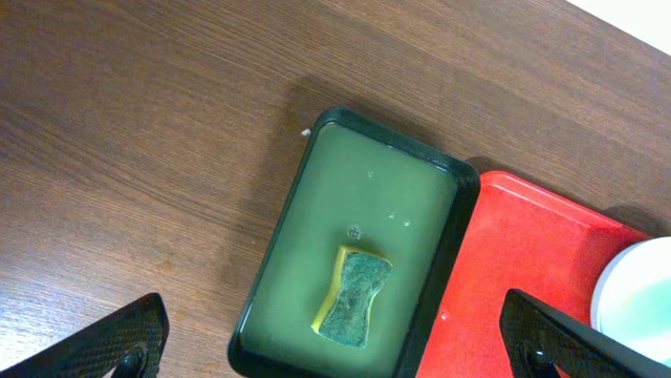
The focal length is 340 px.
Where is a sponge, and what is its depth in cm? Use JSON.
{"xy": [362, 271], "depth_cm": 34.4}
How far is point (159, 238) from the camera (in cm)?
33.7
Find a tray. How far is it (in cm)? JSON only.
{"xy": [541, 246], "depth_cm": 41.4}
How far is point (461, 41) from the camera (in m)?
0.406
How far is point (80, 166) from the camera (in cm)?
32.6
